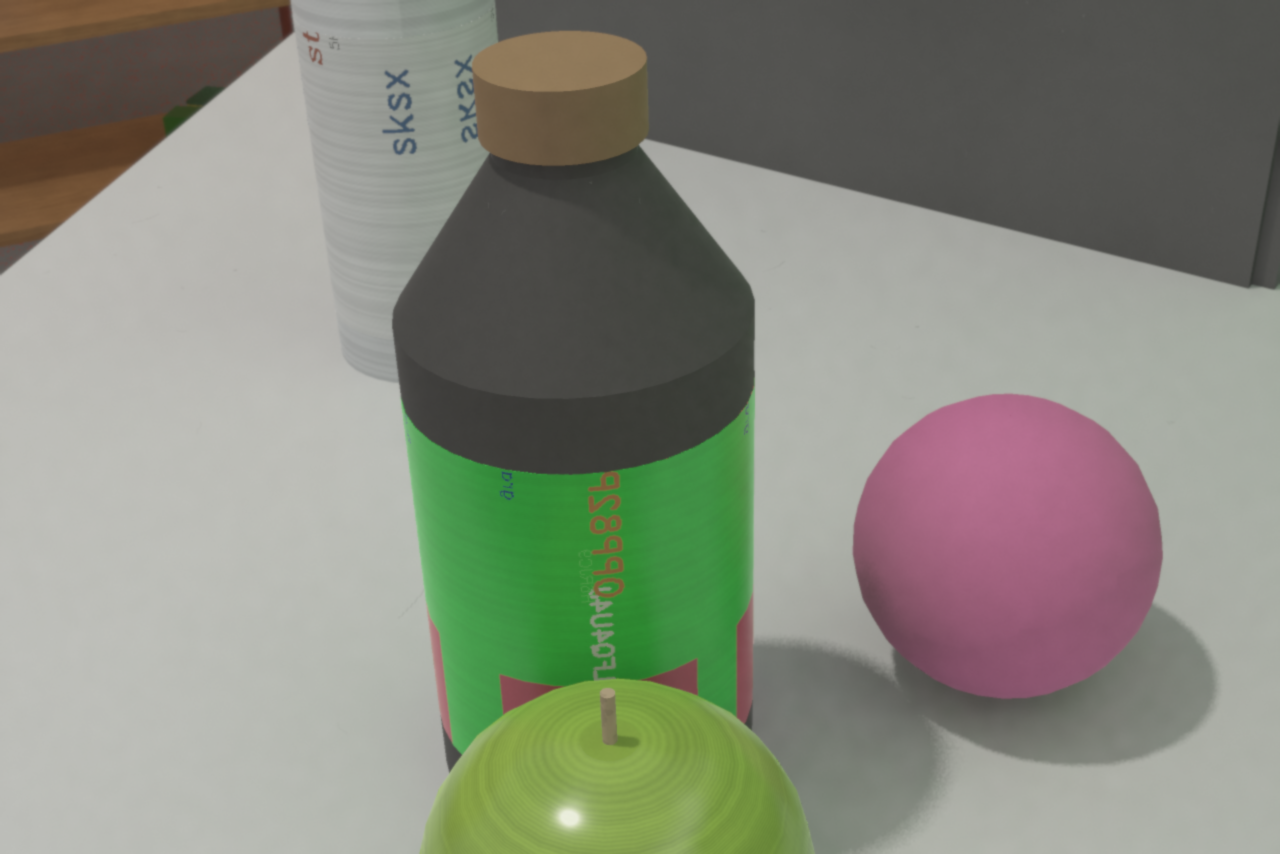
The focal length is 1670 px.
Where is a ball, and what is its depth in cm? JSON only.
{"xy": [1007, 546], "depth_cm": 33.7}
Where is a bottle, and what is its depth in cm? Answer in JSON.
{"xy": [577, 405], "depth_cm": 28.4}
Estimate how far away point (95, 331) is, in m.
0.537
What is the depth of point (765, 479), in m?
0.454
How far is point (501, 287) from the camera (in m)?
0.286
